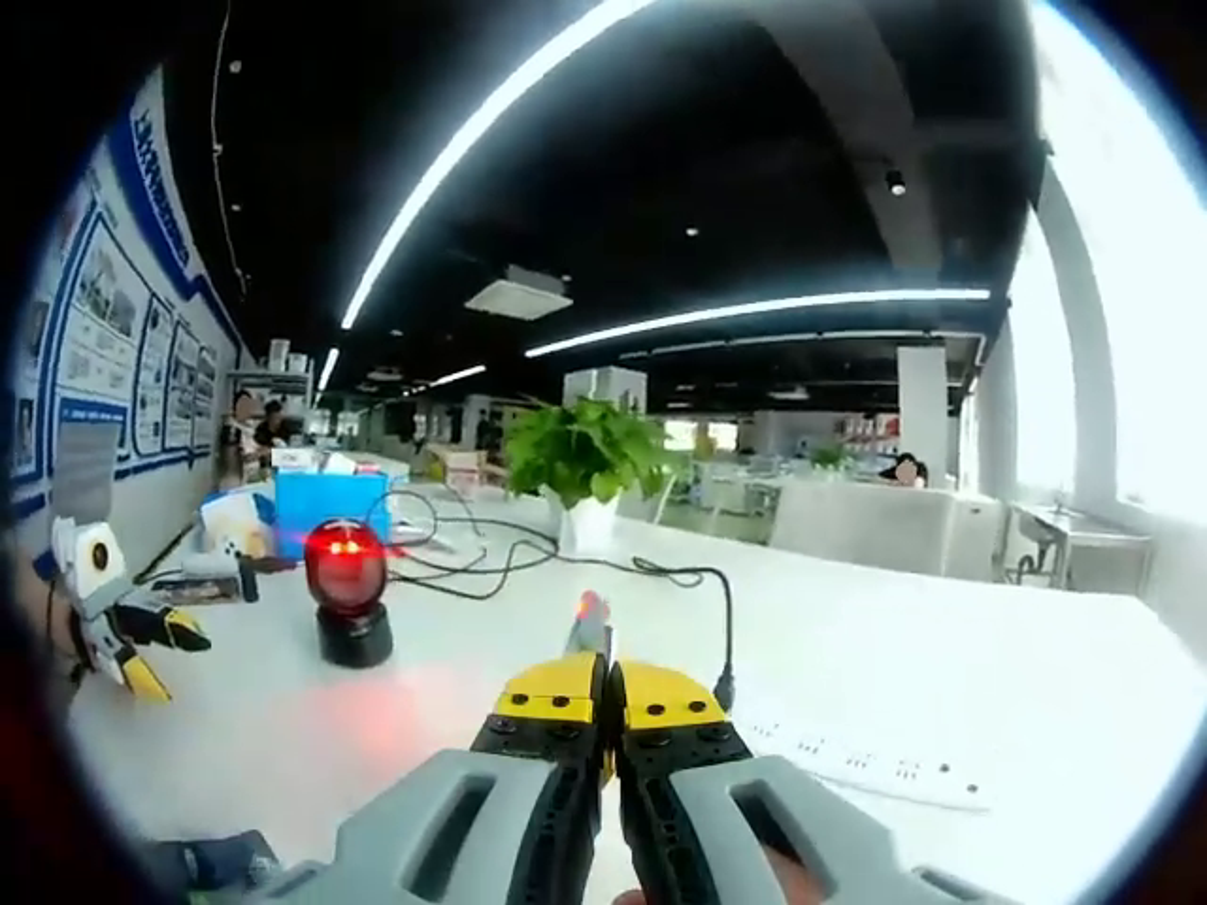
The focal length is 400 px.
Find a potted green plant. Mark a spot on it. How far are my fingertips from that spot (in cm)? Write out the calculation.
Where the fingertips would meet: at (660, 628), depth ~ 12.8 cm
Potted green plant: at (579, 453), depth ~ 73.2 cm
Ahead = object depth - fingertip depth = 73.2 - 12.8 = 60.4 cm
Right of the fingertips ~ -9.7 cm
Down from the fingertips ~ -7.7 cm
Distance = sqrt(ahead**2 + right**2 + down**2) = sqrt(60.4**2 + (-9.7)**2 + (-7.7)**2) = 61.7 cm
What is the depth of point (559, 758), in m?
0.06
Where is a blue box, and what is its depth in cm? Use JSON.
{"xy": [308, 500], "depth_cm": 50.9}
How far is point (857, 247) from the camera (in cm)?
249.9
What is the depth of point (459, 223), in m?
2.66
